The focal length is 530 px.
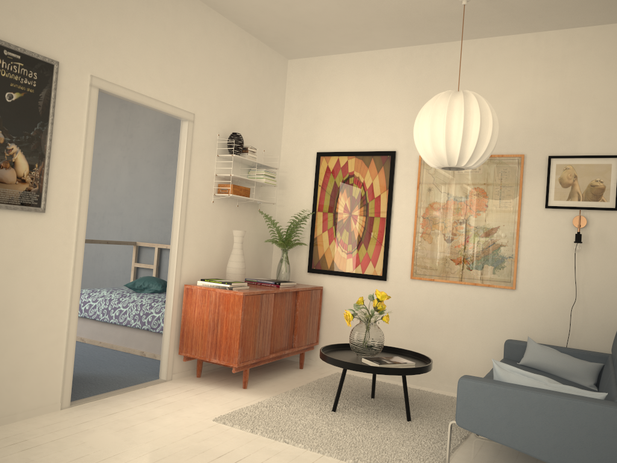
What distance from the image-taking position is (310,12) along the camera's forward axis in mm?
4158

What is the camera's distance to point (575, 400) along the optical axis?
236 cm

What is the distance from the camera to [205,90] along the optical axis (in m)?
4.21

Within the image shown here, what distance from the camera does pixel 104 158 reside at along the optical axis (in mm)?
6431

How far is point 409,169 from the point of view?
4611 millimetres

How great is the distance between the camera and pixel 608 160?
3.89 metres

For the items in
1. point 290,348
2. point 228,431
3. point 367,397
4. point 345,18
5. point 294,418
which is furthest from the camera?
point 290,348

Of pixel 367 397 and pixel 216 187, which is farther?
pixel 216 187

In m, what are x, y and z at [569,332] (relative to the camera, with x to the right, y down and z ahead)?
(1.93, 0.77, 3.95)

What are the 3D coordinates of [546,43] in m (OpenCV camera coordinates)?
(1.85, -1.43, 4.15)

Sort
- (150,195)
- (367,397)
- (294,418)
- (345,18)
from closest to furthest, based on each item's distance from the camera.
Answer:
1. (294,418)
2. (367,397)
3. (345,18)
4. (150,195)

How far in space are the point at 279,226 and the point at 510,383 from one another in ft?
8.88

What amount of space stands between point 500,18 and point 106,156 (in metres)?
4.61

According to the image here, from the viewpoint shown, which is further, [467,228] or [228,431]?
[467,228]

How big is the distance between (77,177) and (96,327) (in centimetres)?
228

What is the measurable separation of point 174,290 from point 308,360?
1574 millimetres

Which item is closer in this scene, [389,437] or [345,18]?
[389,437]

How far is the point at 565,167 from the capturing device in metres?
4.02

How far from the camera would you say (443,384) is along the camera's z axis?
4359 millimetres

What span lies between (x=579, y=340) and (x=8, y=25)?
165 inches

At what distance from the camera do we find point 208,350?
3905 mm

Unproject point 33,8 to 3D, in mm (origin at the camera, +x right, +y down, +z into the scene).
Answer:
(-1504, -1199, 2922)

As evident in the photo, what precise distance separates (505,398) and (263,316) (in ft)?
6.57
